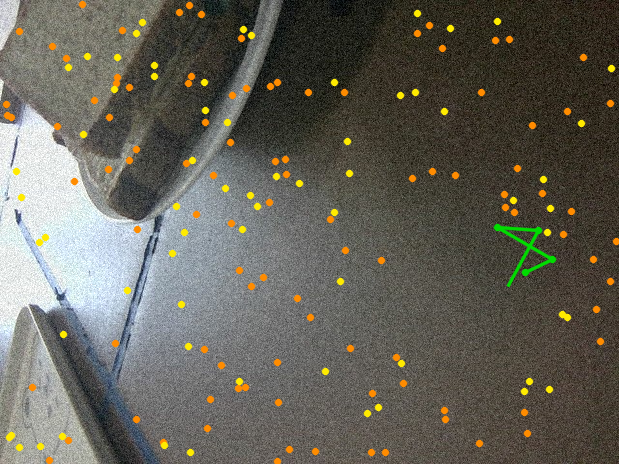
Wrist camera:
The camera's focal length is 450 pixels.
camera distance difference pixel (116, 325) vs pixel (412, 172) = 138 mm
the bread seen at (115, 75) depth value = 164 mm
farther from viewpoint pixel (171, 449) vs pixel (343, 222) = pixel (171, 449)
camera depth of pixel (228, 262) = 204 mm
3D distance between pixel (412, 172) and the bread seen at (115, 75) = 112 mm
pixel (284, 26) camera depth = 194 mm
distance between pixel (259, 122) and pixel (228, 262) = 64 mm
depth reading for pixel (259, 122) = 199 mm
